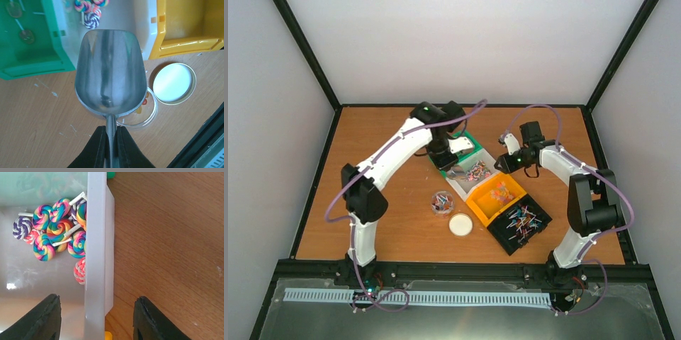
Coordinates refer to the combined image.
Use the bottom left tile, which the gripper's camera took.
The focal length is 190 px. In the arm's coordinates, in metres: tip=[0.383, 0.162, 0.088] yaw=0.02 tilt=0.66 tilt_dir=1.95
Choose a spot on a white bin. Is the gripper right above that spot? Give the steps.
White bin: pixel (96, 196)
Where the gripper would land: (100, 304)
Error right in the image ≈ -0.002 m
Error up in the image ≈ 0.058 m
Image right, in the arm's axes = (cos(yaw), sin(yaw)) = (cos(0.02), sin(0.02)) = (1.000, 0.020)
Image up, in the arm's axes = (-sin(yaw), cos(yaw)) = (-0.020, 1.000)
Move = error right × image right + error up × image up = -0.002 × (1.000, 0.020) + 0.058 × (-0.020, 1.000) = (-0.003, 0.058) m
Goal = tip + move = (0.383, 0.162) + (-0.003, 0.058) = (0.380, 0.220) m
Distance to move = √((-0.003)² + 0.058²) = 0.058 m
Lined up (within 0.02 m)? 0.058 ≥ 0.02, so no
